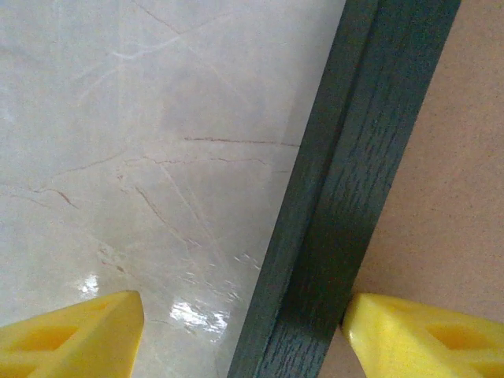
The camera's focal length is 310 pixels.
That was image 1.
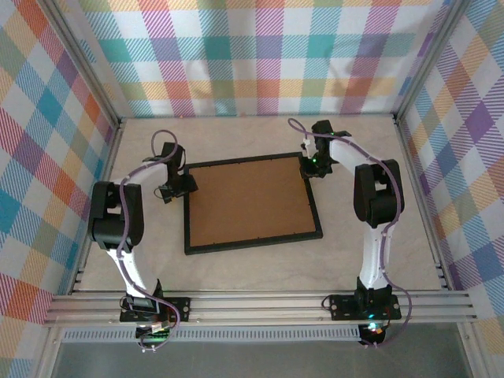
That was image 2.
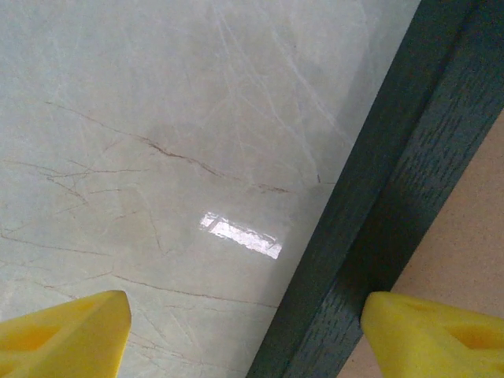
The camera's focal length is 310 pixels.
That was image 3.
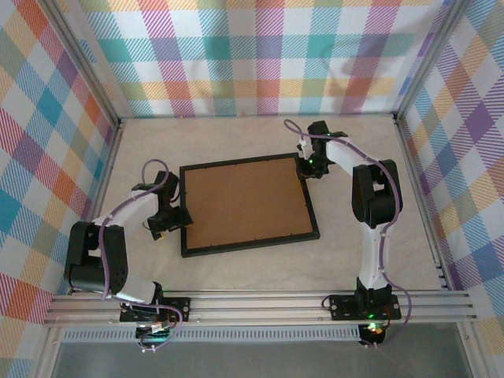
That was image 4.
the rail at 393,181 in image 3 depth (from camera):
7.9 centimetres
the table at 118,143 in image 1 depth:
9.1 centimetres
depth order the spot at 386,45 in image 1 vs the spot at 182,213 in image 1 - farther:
the spot at 182,213 in image 1
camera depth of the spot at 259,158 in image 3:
9.8 centimetres
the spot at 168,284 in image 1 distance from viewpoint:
10.3 centimetres
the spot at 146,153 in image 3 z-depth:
9.7 centimetres
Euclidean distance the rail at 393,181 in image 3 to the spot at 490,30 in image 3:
3.8 centimetres
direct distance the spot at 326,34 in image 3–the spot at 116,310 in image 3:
9.6 centimetres
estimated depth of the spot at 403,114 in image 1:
7.5 centimetres
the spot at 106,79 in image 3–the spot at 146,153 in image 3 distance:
2.4 centimetres
